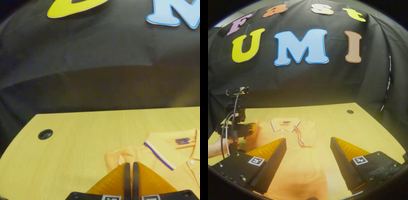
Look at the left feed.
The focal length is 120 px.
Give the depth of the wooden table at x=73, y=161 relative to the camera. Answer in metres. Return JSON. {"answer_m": 0.228}
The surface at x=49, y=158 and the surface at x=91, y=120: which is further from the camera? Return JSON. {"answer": "surface at x=91, y=120"}
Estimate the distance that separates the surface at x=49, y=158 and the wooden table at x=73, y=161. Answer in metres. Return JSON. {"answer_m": 0.071}
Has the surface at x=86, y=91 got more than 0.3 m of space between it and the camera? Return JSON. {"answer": true}
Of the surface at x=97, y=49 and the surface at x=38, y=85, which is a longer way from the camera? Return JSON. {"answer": "surface at x=38, y=85"}
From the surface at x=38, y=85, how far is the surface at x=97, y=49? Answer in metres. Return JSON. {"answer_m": 0.304}
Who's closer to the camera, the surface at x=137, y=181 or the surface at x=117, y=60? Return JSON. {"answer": "surface at x=137, y=181"}
